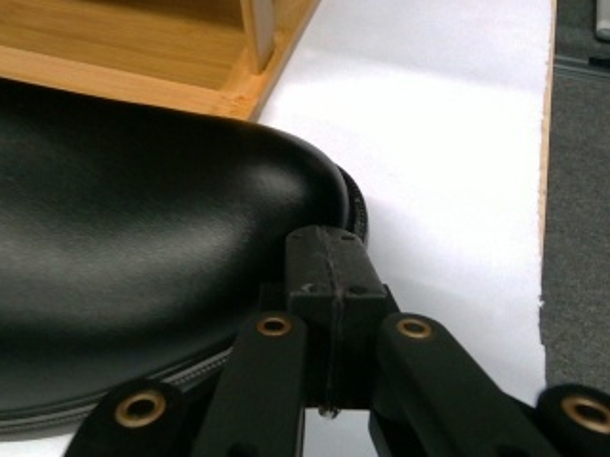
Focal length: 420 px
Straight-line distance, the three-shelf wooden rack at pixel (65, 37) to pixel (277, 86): 12.3 cm.
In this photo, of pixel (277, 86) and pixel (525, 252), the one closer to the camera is pixel (525, 252).
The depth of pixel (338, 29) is 22.6 cm.
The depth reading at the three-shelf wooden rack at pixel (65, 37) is 21.8 cm.
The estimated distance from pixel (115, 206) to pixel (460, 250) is 12.3 cm.
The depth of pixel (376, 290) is 7.9 cm.
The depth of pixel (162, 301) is 10.5 cm.
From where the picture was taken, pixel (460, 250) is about 16.1 cm away.
